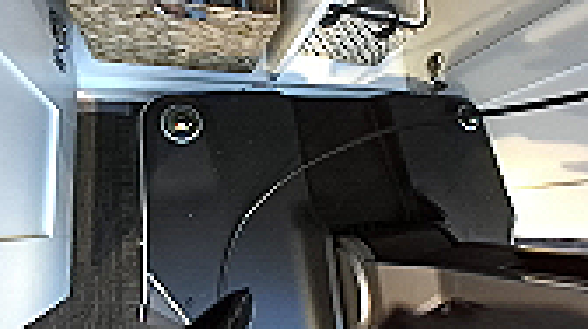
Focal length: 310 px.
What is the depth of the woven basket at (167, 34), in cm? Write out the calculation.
Actual size ~ 28.5 cm
Endpoints: (83, 27), (264, 43)
Apparent size = sqrt((264 - 83)**2 + (43 - 27)**2) = 182 px
Distance from the camera = focal length * actual size / apparent size = 310 * 28.5 / 182 = 48.5 cm
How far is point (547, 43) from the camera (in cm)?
54.3
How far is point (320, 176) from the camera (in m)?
0.52
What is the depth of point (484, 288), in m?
0.25
